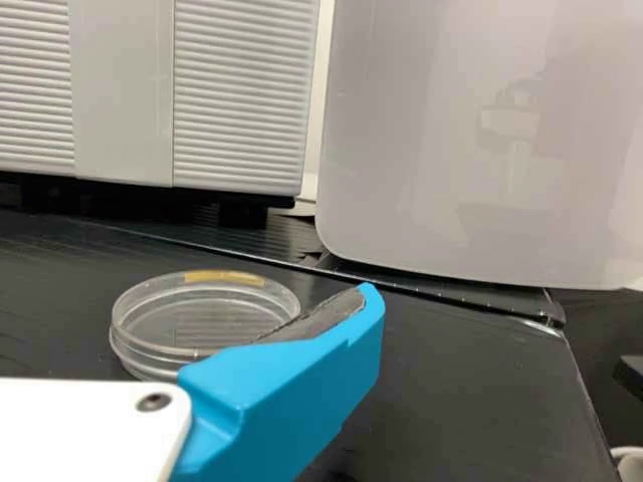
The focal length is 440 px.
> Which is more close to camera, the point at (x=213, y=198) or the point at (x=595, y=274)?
the point at (x=595, y=274)
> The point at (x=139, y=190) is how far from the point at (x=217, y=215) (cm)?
8.6 cm
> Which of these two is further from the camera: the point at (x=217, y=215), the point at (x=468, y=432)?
the point at (x=217, y=215)
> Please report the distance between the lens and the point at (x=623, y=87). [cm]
29.1 cm
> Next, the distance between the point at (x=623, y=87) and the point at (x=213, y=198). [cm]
35.5 cm
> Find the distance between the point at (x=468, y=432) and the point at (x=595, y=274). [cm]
22.1 cm
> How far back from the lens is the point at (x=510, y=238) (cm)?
33.7 cm
